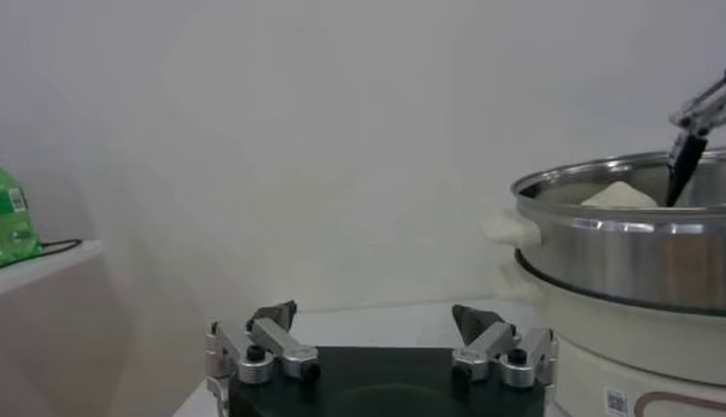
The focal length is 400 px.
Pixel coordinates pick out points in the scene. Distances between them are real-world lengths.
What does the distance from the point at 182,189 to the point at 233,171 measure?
10.9 cm

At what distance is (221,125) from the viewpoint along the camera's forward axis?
2.231 feet

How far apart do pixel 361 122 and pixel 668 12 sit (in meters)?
0.446

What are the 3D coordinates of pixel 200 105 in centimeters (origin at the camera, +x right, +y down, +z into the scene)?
(-27.8, -17.6, 67.8)

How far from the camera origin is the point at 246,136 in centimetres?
67.7

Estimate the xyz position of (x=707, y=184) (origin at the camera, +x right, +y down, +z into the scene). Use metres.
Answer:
(0.383, -0.026, 0.439)

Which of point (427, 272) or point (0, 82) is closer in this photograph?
point (427, 272)

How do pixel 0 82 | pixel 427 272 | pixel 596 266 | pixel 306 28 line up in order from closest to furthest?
pixel 596 266 → pixel 306 28 → pixel 427 272 → pixel 0 82

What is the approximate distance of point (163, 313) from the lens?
796 mm

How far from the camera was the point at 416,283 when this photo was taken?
68.2 centimetres

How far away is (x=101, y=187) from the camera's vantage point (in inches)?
29.49

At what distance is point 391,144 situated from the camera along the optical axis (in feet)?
2.096

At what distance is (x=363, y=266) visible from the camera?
693 millimetres

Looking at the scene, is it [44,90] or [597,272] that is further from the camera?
[44,90]

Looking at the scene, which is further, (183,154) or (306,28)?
(183,154)

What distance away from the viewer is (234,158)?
690 millimetres

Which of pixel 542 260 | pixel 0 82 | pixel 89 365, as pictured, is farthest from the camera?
pixel 89 365

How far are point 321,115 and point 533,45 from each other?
0.333 metres

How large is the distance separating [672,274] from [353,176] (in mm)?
466

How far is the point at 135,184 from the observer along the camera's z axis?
0.736 metres

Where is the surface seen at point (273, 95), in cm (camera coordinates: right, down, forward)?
(-14.8, -18.5, 65.4)

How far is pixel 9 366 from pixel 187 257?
1.925ft

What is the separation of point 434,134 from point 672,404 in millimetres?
442
